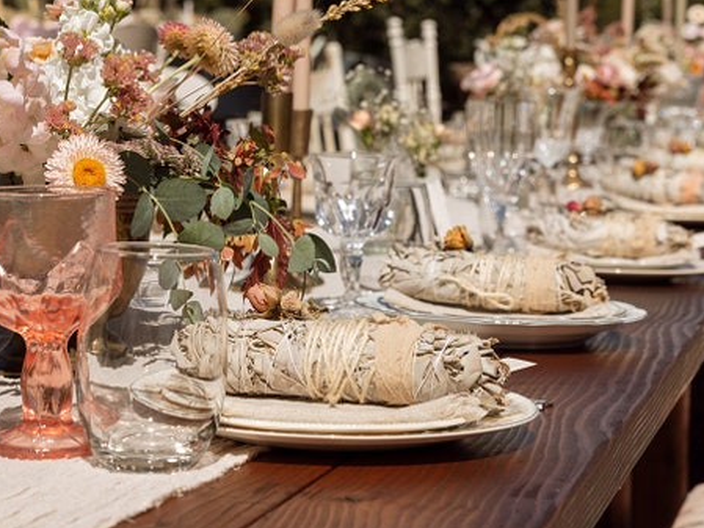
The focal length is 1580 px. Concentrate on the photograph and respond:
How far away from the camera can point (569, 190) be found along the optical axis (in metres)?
2.85

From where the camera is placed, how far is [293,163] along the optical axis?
51.3 inches

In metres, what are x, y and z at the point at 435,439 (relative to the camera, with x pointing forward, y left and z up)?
(1.07, -0.06, -0.12)

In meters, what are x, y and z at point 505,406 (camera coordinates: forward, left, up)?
(1.16, -0.11, -0.10)

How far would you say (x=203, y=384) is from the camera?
99 cm

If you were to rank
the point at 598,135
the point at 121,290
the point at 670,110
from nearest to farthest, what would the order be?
the point at 121,290 < the point at 598,135 < the point at 670,110

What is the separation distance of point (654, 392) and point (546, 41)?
96.7 inches

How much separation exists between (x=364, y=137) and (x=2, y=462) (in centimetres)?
198

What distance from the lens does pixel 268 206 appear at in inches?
51.5

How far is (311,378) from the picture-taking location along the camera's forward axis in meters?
1.11

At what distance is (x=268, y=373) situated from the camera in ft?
3.67

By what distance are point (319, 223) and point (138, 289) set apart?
60cm

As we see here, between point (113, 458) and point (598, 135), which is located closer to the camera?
point (113, 458)

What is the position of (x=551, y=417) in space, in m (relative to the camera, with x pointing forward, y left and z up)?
(1.24, -0.15, -0.12)

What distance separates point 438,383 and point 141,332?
231 millimetres

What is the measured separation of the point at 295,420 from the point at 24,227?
0.73ft

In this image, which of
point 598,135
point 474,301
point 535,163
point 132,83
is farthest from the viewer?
point 598,135

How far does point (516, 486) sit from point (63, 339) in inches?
13.2

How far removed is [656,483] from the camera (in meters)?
2.71

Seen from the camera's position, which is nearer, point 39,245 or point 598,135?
point 39,245

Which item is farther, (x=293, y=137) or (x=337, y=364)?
(x=293, y=137)

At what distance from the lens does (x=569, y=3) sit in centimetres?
287

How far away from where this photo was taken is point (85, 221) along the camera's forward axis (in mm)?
1062
